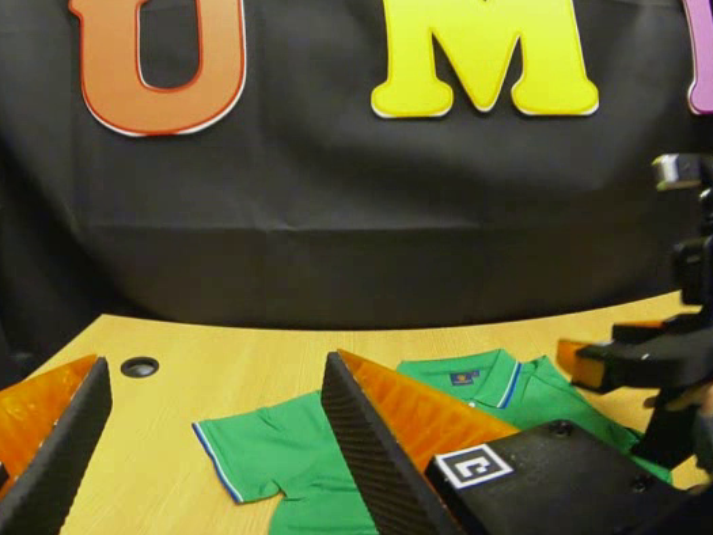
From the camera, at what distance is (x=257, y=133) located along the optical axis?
0.532 m

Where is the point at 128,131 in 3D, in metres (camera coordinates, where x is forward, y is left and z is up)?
(0.518, 0.316, 0.215)

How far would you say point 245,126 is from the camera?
0.528 meters

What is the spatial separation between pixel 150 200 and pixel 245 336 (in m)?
0.261

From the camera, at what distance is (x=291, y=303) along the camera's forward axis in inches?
24.54

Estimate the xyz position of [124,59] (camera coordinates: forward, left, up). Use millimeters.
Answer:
(486, 321, 337)

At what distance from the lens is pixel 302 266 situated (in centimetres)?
59.7

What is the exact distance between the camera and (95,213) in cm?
55.2

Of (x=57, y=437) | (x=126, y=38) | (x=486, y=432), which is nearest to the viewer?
(x=57, y=437)

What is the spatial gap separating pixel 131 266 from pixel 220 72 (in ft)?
1.162

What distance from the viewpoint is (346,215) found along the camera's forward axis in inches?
22.44

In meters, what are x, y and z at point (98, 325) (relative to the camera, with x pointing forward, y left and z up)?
(0.573, 0.379, -0.117)

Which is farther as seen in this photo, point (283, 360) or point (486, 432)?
point (283, 360)

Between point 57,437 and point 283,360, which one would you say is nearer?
point 57,437

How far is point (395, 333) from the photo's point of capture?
0.624 m

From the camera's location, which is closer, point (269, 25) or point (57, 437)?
point (57, 437)

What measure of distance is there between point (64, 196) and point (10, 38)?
12.72 inches

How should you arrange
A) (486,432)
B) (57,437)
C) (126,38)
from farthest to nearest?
1. (126,38)
2. (486,432)
3. (57,437)

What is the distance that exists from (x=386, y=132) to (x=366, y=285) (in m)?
0.236

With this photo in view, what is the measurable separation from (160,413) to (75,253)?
34.9 centimetres

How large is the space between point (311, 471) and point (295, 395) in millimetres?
127

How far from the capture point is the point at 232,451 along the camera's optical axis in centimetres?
38.9

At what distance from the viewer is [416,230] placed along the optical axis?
57.9 cm
